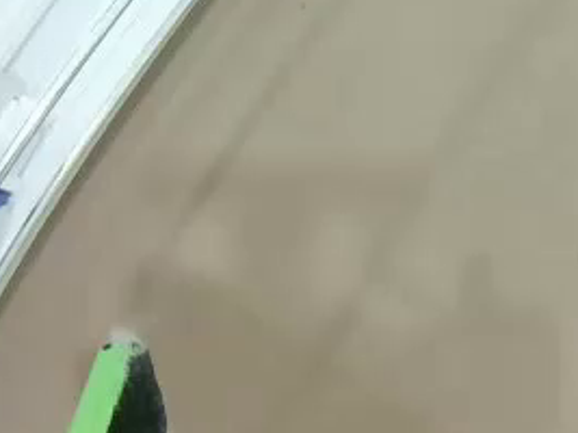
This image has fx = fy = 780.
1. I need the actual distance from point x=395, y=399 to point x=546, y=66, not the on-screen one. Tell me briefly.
approx 4.9 inches
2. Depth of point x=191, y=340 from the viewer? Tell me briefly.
Somewhere near 9.8 inches.
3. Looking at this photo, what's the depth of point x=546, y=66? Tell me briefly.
10.1 inches.
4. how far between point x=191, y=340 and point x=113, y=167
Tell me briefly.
Close to 2.4 inches.
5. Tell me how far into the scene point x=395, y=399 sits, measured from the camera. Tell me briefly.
Depth: 9.9 inches.
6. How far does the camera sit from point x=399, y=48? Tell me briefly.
Roughly 10.0 inches from the viewpoint.
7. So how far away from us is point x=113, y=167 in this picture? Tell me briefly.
Depth: 9.8 inches.
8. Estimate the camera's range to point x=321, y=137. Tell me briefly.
Around 9.9 inches.
